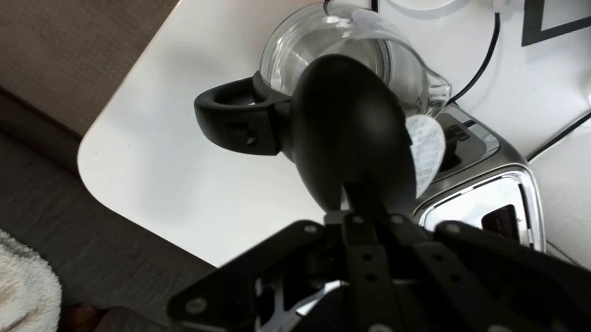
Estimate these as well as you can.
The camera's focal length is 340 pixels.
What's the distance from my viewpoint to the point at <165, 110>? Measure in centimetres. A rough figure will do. 44 centimetres from the camera.
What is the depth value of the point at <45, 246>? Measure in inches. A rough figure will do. Roughly 34 inches from the viewpoint.
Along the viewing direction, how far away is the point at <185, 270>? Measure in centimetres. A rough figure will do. 99 centimetres or so.
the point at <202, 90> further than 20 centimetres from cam yes
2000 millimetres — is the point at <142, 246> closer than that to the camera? yes
